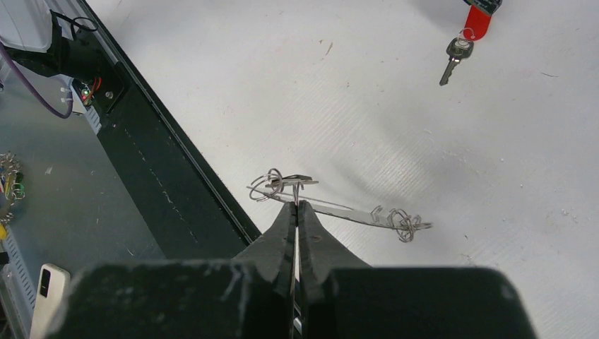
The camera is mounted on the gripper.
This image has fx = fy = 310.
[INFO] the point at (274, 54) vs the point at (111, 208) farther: The point at (111, 208)
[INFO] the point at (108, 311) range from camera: 1.2 inches
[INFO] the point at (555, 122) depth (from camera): 11.3 inches
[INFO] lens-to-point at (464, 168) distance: 12.4 inches
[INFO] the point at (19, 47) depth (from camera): 18.8 inches
